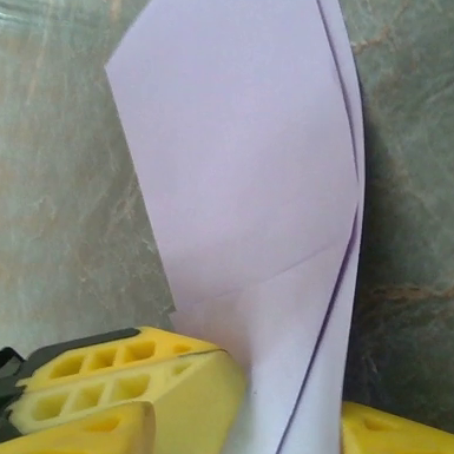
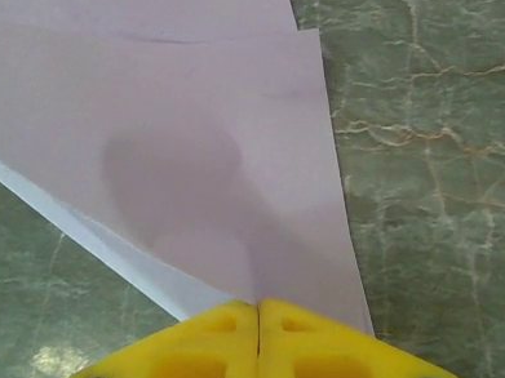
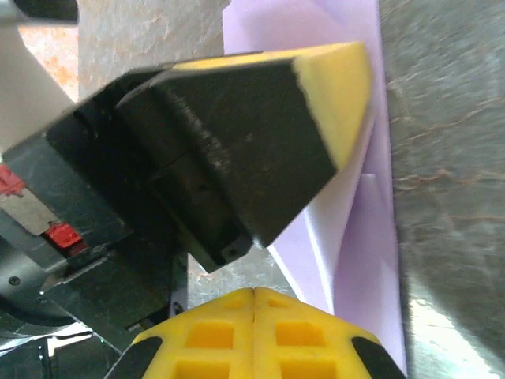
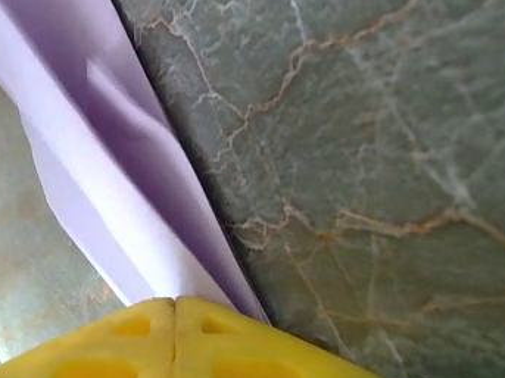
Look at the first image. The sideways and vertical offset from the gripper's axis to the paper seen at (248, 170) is 0 cm to the right and 3 cm up.
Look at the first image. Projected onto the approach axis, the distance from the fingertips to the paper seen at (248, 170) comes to 6 cm.
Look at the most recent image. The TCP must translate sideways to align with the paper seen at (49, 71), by 3 cm to the left.
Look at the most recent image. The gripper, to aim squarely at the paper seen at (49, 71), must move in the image up.
